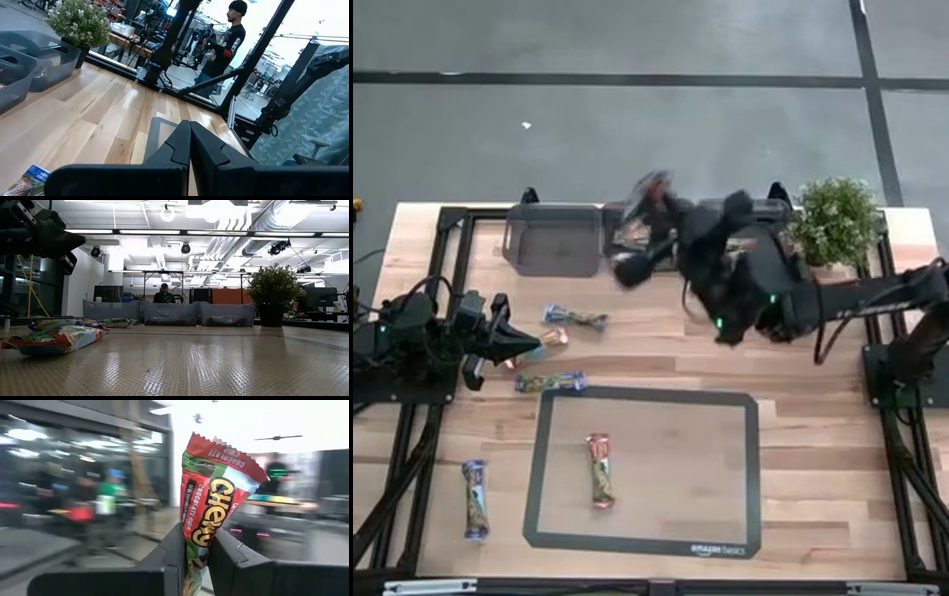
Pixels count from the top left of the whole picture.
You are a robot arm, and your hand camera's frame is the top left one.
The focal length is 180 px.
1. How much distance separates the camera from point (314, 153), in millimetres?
1887 millimetres
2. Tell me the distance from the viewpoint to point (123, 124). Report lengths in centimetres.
44.0 centimetres
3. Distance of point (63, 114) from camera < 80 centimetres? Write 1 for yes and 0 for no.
1
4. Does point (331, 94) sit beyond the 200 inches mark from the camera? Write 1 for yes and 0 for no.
0
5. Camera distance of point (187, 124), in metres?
0.098 metres
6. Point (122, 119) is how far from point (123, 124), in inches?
0.8 inches
